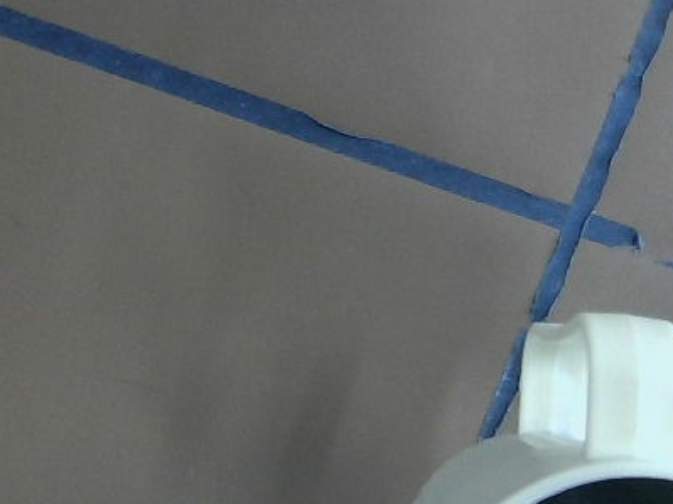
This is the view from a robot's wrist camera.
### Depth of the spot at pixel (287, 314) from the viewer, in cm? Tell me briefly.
The spot at pixel (287, 314) has a depth from the camera of 30.1 centimetres.

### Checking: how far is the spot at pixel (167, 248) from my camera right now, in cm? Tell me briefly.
The depth of the spot at pixel (167, 248) is 29.2 centimetres.

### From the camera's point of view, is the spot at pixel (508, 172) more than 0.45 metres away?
No.

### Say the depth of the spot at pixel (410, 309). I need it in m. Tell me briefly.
In camera coordinates, the spot at pixel (410, 309) has a depth of 0.304 metres.

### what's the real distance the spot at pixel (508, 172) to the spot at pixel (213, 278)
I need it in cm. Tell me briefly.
Straight-line distance, the spot at pixel (508, 172) to the spot at pixel (213, 278): 11.8 centimetres.

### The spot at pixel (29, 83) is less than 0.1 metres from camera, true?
No.

